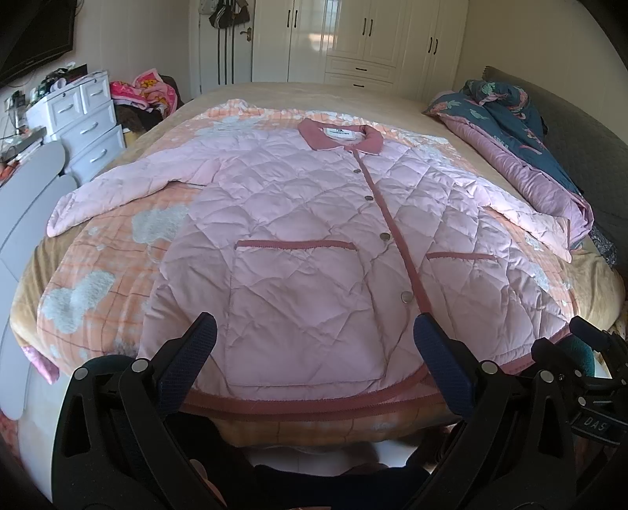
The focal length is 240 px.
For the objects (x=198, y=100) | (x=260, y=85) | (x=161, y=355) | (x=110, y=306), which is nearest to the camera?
(x=161, y=355)

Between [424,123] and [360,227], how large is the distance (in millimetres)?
1034

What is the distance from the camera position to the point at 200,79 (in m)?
2.427

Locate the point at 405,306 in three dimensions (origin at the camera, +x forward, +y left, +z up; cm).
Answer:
(23.5, -9.6, -5.9)

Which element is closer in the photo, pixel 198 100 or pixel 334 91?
pixel 198 100

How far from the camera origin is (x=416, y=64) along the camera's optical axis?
1957mm

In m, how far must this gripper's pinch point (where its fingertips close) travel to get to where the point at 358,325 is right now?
0.106

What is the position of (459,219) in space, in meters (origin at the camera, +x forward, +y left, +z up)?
(0.377, -0.262, 0.055)

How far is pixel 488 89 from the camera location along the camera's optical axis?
86.5cm

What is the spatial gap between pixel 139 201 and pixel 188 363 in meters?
0.416

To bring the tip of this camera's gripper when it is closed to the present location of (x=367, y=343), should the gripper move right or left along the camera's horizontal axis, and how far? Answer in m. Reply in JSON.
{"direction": "right", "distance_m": 0.049}

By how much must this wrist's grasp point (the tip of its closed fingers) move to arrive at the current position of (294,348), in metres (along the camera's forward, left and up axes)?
(0.069, 0.017, -0.052)

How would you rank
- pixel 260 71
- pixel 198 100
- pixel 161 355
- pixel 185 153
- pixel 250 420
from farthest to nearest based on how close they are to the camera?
pixel 260 71 > pixel 198 100 > pixel 185 153 > pixel 250 420 > pixel 161 355

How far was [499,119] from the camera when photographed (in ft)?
2.881

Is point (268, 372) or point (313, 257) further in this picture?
point (313, 257)

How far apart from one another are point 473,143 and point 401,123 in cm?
36.4

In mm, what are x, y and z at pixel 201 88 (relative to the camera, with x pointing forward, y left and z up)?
(2536, 1565, 2238)

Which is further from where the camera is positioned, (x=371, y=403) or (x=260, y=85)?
(x=260, y=85)

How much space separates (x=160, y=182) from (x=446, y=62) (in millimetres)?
3159

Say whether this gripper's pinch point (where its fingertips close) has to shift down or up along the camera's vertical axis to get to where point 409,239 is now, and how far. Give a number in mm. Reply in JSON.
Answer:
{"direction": "up", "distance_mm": 49}

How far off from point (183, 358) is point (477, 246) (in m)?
0.403

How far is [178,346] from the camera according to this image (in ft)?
0.244

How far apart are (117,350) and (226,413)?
0.141 meters

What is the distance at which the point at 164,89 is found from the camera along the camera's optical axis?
4.776 ft

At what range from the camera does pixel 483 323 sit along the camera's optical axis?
19.9cm

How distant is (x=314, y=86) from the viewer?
135.3 centimetres

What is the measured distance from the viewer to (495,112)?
906 mm
